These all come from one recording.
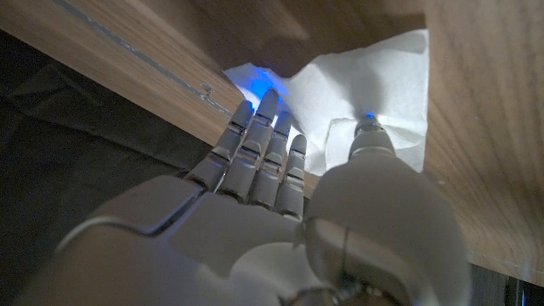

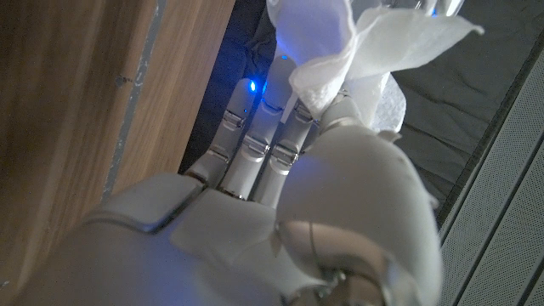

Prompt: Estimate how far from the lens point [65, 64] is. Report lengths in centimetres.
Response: About 15.7 cm

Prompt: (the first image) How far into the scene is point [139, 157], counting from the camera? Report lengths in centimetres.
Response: About 41.6 cm

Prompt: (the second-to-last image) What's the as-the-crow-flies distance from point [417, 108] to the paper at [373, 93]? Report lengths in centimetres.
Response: About 2.4 cm

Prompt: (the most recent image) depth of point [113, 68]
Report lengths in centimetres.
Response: About 20.3 cm

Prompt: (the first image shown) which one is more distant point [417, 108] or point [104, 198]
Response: Point [104, 198]

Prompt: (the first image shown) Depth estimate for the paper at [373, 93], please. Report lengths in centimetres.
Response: About 9.9 cm

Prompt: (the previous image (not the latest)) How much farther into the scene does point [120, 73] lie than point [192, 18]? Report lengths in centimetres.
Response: About 10.2 cm

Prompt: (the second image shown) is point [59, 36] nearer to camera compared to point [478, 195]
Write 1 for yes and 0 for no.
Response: 1

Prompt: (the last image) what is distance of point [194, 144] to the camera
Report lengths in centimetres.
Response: About 53.0 cm

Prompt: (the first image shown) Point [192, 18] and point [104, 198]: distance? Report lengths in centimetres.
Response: About 43.9 cm

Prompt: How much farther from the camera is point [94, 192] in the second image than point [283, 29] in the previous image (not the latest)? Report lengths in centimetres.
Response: 15.5 cm

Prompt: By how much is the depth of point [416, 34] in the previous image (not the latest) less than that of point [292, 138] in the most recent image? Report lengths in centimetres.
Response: 4.6 cm

